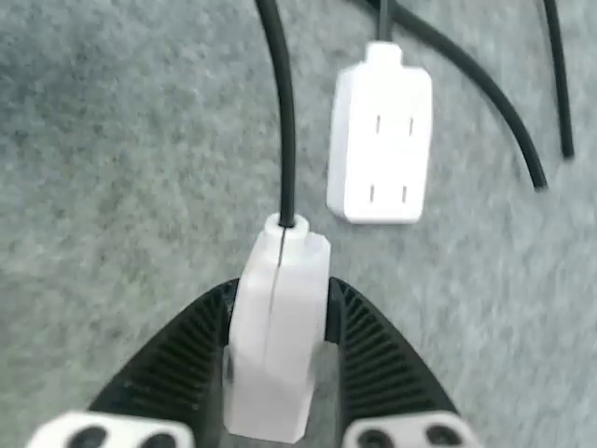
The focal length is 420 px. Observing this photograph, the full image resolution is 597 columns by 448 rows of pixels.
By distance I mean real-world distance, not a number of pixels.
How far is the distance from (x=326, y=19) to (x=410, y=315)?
11.9cm

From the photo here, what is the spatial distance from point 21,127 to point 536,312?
218mm

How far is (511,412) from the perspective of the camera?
0.683 ft

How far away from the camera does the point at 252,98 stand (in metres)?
0.140

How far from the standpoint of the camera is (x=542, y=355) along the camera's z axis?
0.682ft

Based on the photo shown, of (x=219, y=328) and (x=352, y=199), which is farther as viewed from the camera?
(x=352, y=199)

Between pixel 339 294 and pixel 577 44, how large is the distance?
0.158 metres

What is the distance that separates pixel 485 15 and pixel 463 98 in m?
0.033

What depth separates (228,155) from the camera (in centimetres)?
14.1

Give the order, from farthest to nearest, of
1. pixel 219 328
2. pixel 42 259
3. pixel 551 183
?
pixel 551 183 → pixel 42 259 → pixel 219 328

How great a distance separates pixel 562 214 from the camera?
0.194 metres

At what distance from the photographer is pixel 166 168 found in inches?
5.30

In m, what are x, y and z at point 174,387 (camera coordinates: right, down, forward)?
(-0.027, 0.033, 0.086)

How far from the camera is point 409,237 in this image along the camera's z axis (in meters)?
0.169

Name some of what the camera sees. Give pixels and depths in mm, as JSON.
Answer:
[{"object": "white plug", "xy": [278, 316], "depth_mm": 114}, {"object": "white double outlet socket", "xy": [381, 146], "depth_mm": 138}]

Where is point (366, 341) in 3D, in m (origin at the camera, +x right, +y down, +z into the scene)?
(0.014, 0.029, 0.103)

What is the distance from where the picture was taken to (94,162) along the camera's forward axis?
5.02 inches
